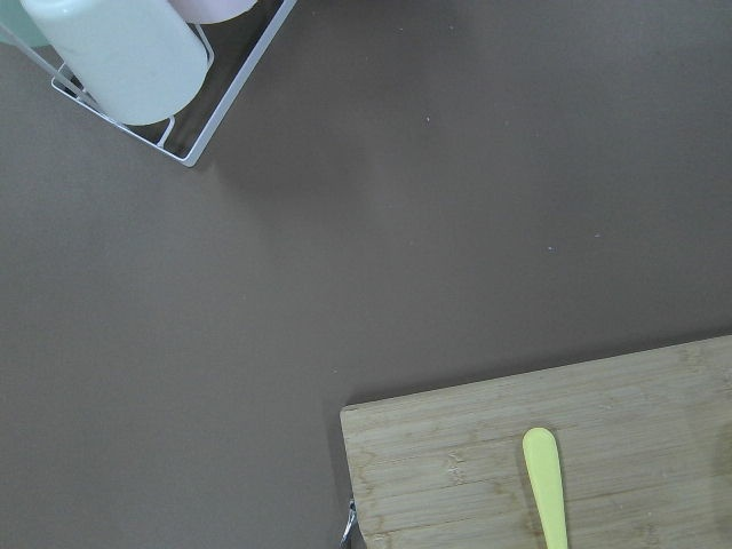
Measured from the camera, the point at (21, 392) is 40 centimeters away.
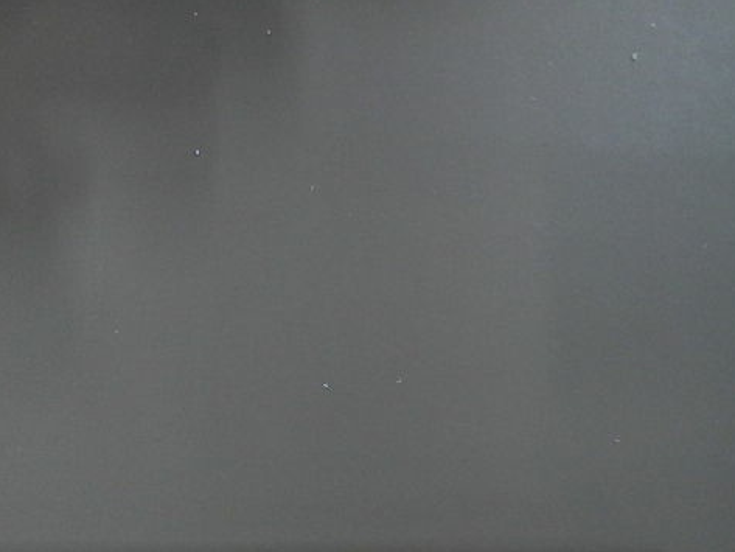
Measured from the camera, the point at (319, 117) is 38 centimeters away.
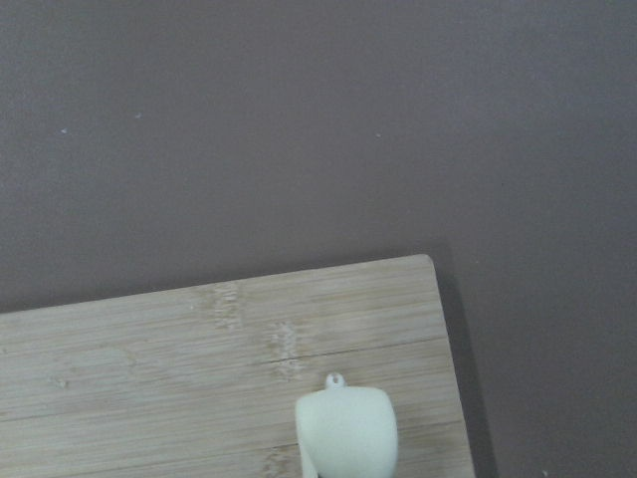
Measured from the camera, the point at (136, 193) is 22 centimeters away.
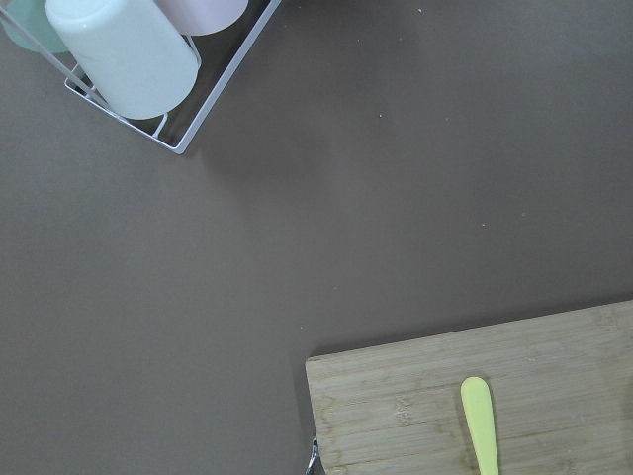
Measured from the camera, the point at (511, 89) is 42 centimeters away.
